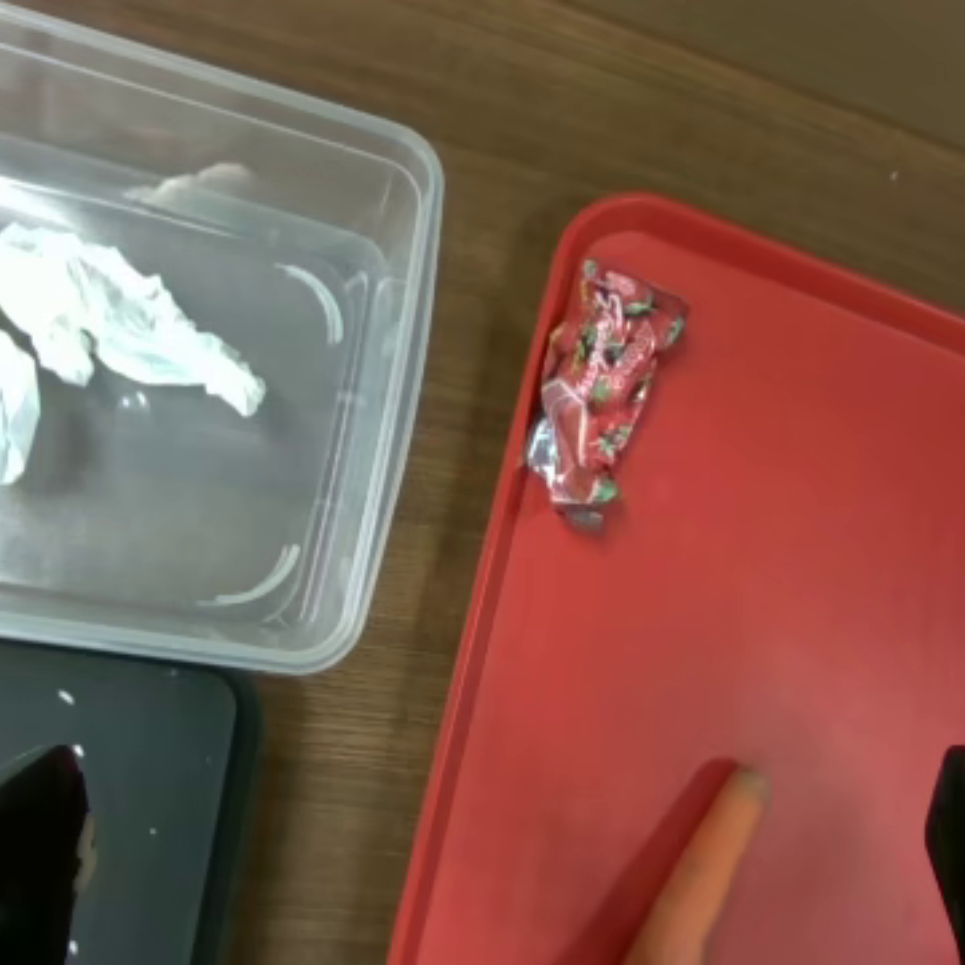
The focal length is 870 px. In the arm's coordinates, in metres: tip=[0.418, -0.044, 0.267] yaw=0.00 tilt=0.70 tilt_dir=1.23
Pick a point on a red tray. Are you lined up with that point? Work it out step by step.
Red tray: pixel (786, 625)
Where the gripper would land if lowered straight down: (327, 688)
Offset right in the image ~ 0.216 m
Offset up in the image ~ 0.028 m
Image right, in the arm's axes = (cos(yaw), sin(yaw)) = (cos(0.00), sin(0.00)) = (1.000, 0.000)
Image up, in the arm's axes = (-sin(yaw), cos(yaw)) = (0.000, 1.000)
Move = offset right * image right + offset up * image up = 0.216 * (1.000, 0.000) + 0.028 * (0.000, 1.000) = (0.216, 0.028) m
Goal = tip + move = (0.418, -0.044) + (0.216, 0.028) = (0.634, -0.016) m
Distance to move = sqrt(0.216**2 + 0.028**2) = 0.218 m
Lined up (within 0.02 m)? 0.218 >= 0.02, so no
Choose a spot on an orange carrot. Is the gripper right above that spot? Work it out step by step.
Orange carrot: pixel (695, 888)
Where the gripper would land if lowered straight down: (327, 688)
Offset right in the image ~ 0.154 m
Offset up in the image ~ -0.083 m
Image right, in the arm's axes = (cos(yaw), sin(yaw)) = (cos(0.00), sin(0.00)) = (1.000, 0.000)
Image up, in the arm's axes = (-sin(yaw), cos(yaw)) = (0.000, 1.000)
Move = offset right * image right + offset up * image up = 0.154 * (1.000, 0.000) + (-0.083) * (0.000, 1.000) = (0.154, -0.083) m
Goal = tip + move = (0.418, -0.044) + (0.154, -0.083) = (0.572, -0.127) m
Distance to move = sqrt(0.154**2 + (-0.083)**2) = 0.175 m
Lined up (within 0.02 m)? 0.175 >= 0.02, so no
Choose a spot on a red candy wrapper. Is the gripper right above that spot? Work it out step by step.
Red candy wrapper: pixel (625, 320)
Where the gripper would land if lowered straight down: (327, 688)
Offset right in the image ~ 0.126 m
Offset up in the image ~ 0.166 m
Image right, in the arm's axes = (cos(yaw), sin(yaw)) = (cos(0.00), sin(0.00)) = (1.000, 0.000)
Image up, in the arm's axes = (-sin(yaw), cos(yaw)) = (0.000, 1.000)
Move = offset right * image right + offset up * image up = 0.126 * (1.000, 0.000) + 0.166 * (0.000, 1.000) = (0.126, 0.166) m
Goal = tip + move = (0.418, -0.044) + (0.126, 0.166) = (0.544, 0.122) m
Distance to move = sqrt(0.126**2 + 0.166**2) = 0.208 m
Lined up (within 0.02 m)? 0.208 >= 0.02, so no
